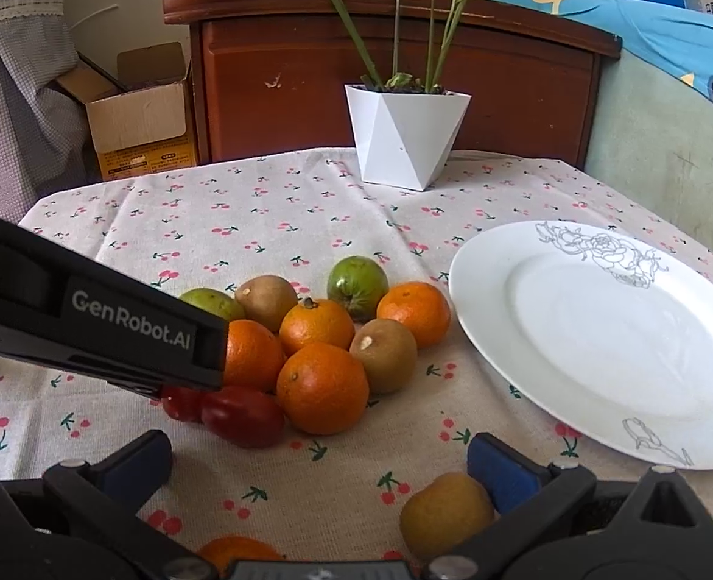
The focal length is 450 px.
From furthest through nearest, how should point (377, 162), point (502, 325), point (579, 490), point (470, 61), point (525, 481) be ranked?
point (470, 61) → point (377, 162) → point (502, 325) → point (525, 481) → point (579, 490)

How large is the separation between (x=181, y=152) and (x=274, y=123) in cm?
18.9

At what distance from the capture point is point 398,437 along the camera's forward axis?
0.16 metres

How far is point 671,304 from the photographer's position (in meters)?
0.24

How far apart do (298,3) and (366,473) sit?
0.37 m

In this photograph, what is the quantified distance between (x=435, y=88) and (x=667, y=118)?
270 mm

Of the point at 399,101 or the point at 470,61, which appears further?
the point at 470,61

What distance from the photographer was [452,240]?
0.30 meters

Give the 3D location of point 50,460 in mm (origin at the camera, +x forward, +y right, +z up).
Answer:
(132, -113, -62)

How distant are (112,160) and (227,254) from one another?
36.1cm

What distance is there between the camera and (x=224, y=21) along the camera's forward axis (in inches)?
13.54

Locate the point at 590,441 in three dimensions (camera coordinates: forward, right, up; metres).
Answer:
(0.157, 0.095, -0.058)

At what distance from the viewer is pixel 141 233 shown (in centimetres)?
28.9

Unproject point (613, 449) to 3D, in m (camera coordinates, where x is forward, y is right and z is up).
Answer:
(0.152, 0.104, -0.061)

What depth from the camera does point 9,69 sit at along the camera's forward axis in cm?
34.5

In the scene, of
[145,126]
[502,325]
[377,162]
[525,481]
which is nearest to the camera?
[525,481]

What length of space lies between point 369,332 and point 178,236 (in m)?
0.18

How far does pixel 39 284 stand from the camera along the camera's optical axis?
0.236ft

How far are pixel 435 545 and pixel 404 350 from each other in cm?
7.9

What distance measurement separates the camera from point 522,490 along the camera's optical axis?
9.6 cm

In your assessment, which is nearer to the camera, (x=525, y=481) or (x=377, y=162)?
(x=525, y=481)

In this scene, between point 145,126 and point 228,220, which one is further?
point 145,126

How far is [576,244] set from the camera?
280 mm
